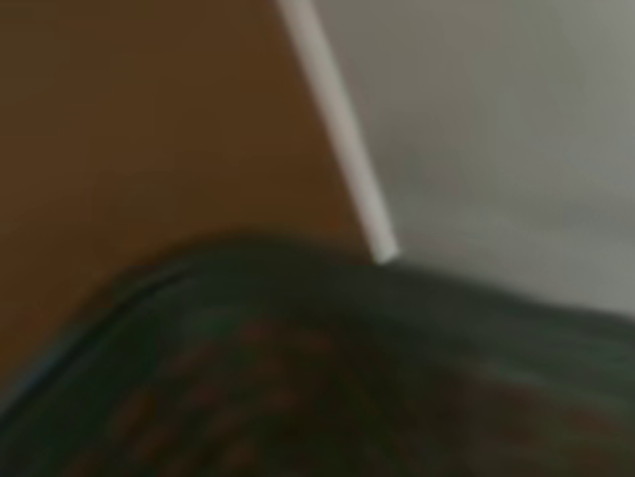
Prompt: Pixel 553,443 nearer to the lens than pixel 60,52? True or false?
Response: true

Prompt: How far is pixel 360,28 from me, looking through this camera?
Response: 0.648 m

Prompt: Check if pixel 617,411 is closer to camera than pixel 577,178. True or false?
Response: true

